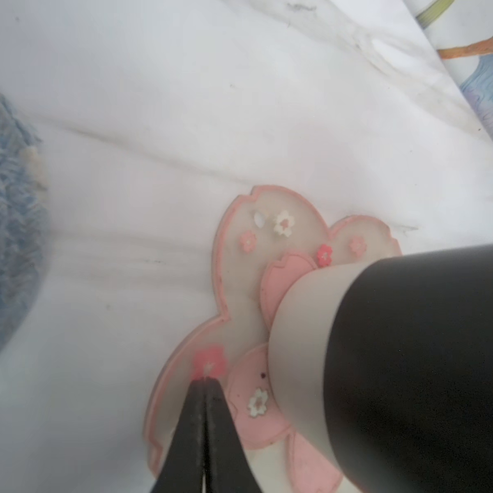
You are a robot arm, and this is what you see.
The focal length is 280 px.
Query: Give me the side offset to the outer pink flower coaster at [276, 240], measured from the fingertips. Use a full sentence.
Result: Relative to the jaws, the side-to-side position of the outer pink flower coaster at [276, 240] is 1.2 in to the right.
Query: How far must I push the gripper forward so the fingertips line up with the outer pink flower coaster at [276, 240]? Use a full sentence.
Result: The outer pink flower coaster at [276, 240] lies ahead of the gripper tips, along the gripper axis, by 1.7 in.
